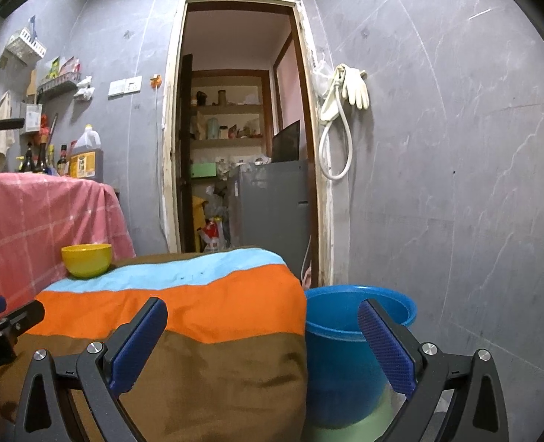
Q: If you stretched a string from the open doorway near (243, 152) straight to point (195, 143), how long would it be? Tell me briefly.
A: 49.6 centimetres
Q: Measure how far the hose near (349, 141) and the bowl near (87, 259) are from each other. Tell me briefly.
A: approx 101.0 centimetres
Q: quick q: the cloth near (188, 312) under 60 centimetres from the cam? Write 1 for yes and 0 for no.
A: 1
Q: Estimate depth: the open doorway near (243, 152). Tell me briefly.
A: Its depth is about 225.5 centimetres.
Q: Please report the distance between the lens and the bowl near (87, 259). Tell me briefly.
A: That's 36.2 centimetres.
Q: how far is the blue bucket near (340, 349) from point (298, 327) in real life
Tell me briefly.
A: Just about 12.1 centimetres.
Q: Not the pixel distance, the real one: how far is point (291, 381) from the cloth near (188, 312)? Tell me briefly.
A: ~15.1 centimetres
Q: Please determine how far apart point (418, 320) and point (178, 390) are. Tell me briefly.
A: Around 79.7 centimetres.
